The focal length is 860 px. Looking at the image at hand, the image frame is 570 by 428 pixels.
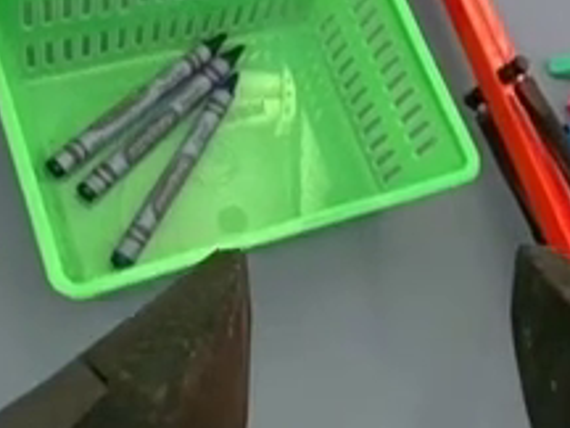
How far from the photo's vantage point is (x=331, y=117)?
356 mm

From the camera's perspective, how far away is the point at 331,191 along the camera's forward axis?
345 millimetres

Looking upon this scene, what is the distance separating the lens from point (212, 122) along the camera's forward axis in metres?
0.335

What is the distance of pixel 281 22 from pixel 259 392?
152 millimetres

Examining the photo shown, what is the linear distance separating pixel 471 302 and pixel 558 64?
12.6 centimetres

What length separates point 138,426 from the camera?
0.065 metres

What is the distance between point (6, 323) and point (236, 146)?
10.9 cm

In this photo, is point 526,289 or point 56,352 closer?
point 526,289

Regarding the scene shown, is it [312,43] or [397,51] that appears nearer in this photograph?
[397,51]

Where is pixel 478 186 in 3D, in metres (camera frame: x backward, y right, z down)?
(-0.367, 0.083, -0.012)

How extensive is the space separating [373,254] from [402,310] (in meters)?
0.024

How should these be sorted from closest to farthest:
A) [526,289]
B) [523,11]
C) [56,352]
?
[526,289]
[56,352]
[523,11]

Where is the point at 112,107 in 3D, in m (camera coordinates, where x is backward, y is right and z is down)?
(-0.334, -0.067, -0.042)

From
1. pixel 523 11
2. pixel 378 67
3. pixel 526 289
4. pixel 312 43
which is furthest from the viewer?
pixel 523 11

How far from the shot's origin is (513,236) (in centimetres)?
36.3

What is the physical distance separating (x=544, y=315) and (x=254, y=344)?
0.231 m

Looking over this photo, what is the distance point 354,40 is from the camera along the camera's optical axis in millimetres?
344

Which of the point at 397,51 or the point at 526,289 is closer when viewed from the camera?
the point at 526,289

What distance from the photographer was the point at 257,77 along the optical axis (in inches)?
13.92

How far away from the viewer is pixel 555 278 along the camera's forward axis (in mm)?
94

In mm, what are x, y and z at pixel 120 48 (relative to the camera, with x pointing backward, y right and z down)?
(-333, -64, -65)

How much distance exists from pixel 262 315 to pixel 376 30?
118 millimetres

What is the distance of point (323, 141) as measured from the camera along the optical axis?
0.352 metres
